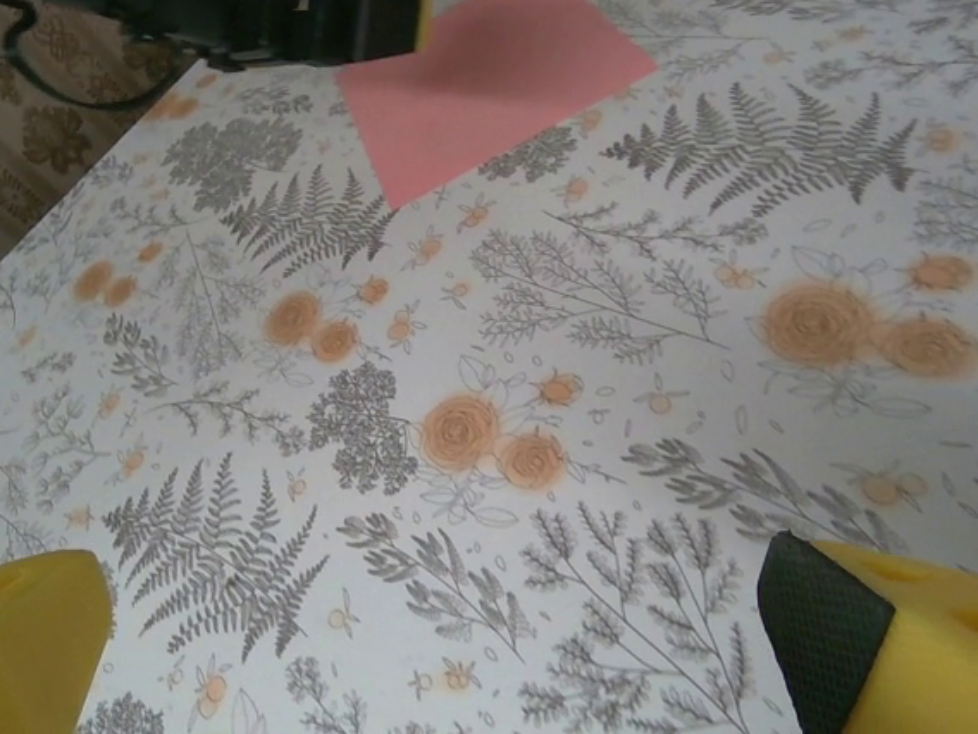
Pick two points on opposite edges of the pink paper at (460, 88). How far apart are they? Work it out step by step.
Real size ≈ 19.6 cm
Endpoints: (363, 140), (602, 13)
Size in pixels = √((602 − 363)² + (140 − 13)²) = 271 px
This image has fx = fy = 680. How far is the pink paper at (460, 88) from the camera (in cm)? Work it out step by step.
Distance from the camera = focal length × real size ÷ size in pixels = 680 × 19.6 ÷ 271 = 49.2 cm
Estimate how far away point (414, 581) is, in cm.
30.6
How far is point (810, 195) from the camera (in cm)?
34.0
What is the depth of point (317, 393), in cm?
38.8
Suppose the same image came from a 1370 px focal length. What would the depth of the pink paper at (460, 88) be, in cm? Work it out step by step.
Distance from the camera = focal length × real size ÷ size in pixels = 1370 × 19.6 ÷ 271 = 99.1 cm
